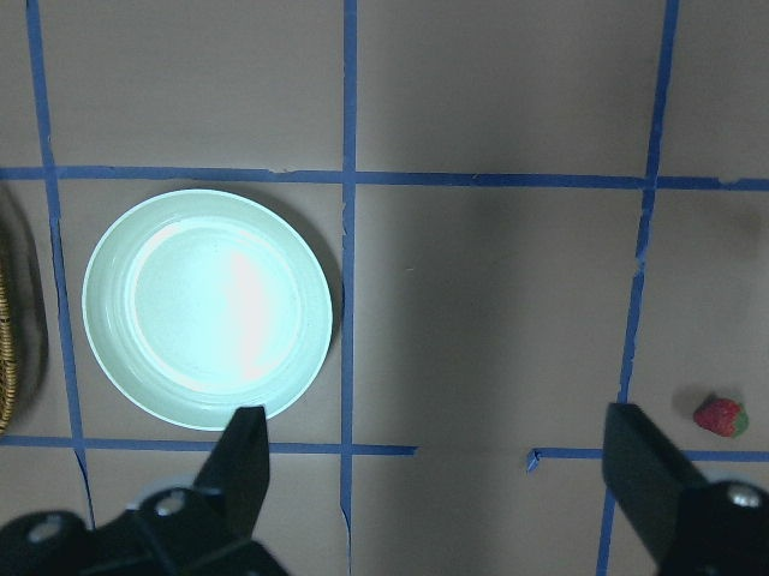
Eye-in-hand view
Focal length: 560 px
How far is the plate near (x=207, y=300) laterally from where the fingertips are? Reply in plain English.
Looks like 17.3 cm to the left.
Tell me how much farther the gripper must advance to line up with the plate. Reply in plain English.
Around 29.9 cm to go.
